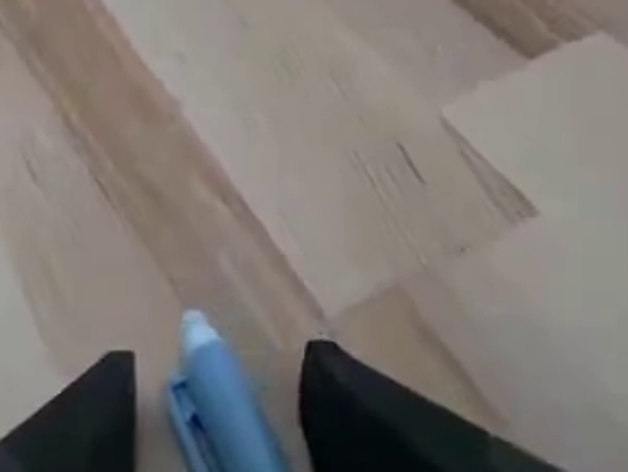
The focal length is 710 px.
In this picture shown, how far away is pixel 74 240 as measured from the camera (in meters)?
0.119

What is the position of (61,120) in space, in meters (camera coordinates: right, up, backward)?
(-0.050, 0.023, -0.134)

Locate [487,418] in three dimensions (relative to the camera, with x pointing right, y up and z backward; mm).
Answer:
(24, -26, -107)

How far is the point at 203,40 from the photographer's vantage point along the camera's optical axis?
0.147m

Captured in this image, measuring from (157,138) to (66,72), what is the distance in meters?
0.028

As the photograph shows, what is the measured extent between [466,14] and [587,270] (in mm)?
59

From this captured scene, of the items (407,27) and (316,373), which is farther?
(407,27)

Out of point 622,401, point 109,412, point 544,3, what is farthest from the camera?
point 544,3

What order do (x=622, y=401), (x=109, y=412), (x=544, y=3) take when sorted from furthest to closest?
(x=544, y=3)
(x=622, y=401)
(x=109, y=412)

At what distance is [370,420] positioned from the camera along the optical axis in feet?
0.277

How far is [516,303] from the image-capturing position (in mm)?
117

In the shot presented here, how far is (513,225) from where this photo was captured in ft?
0.410

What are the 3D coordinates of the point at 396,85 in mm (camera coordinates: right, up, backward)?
(15, 28, -141)

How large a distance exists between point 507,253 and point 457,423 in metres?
0.045

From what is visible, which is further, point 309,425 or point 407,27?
point 407,27

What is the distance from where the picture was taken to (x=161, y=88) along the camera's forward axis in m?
0.139

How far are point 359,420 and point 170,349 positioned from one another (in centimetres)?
3.4

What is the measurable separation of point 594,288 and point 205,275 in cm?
6.0

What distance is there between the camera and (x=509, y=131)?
135 mm

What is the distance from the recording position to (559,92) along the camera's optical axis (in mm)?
140

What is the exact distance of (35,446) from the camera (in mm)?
67
